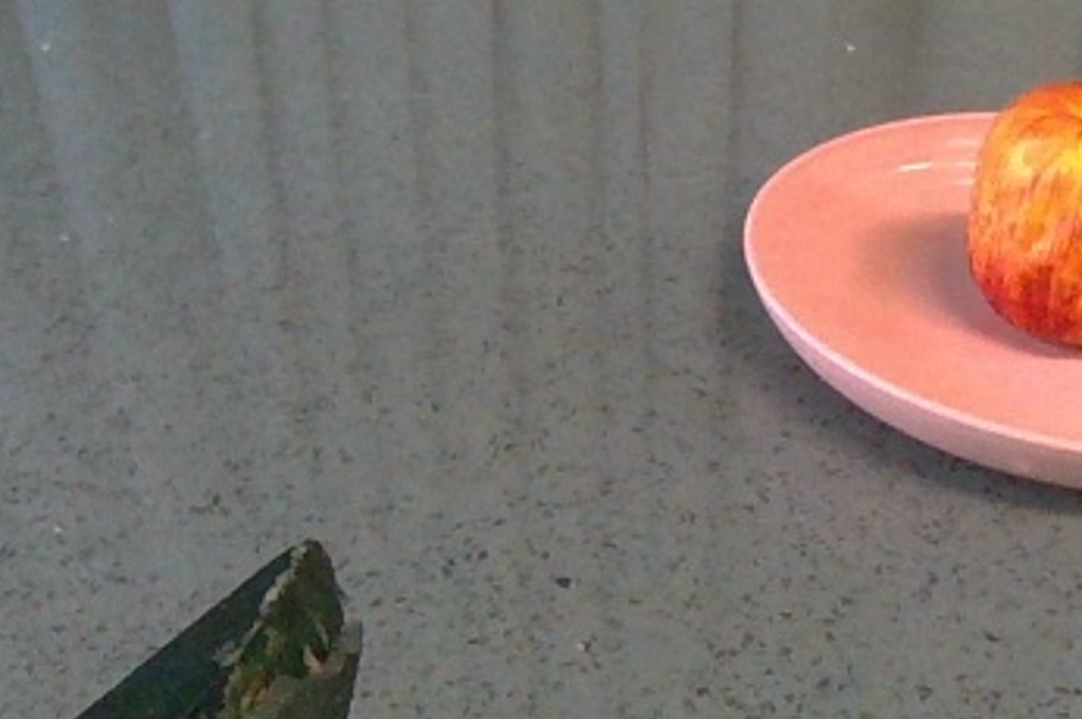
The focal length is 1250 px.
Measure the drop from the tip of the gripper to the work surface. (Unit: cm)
11.6 centimeters
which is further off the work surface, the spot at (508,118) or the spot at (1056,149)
the spot at (1056,149)
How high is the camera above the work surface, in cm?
18.5 centimeters
